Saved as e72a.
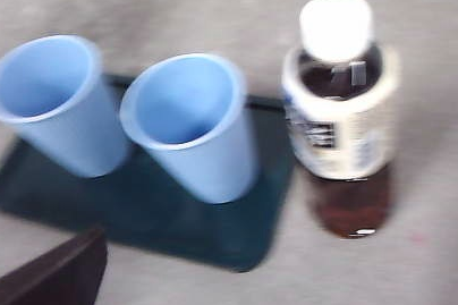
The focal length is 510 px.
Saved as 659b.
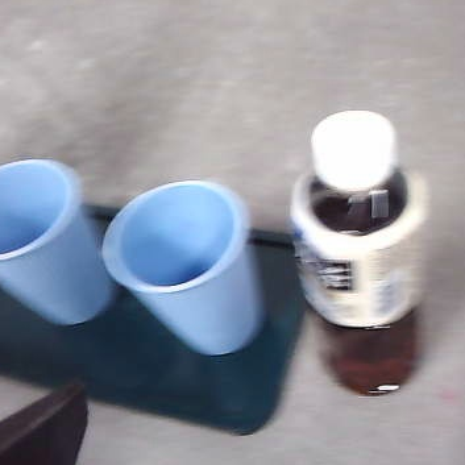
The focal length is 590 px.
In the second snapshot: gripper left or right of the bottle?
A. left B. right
A.
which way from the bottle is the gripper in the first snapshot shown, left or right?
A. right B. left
B.
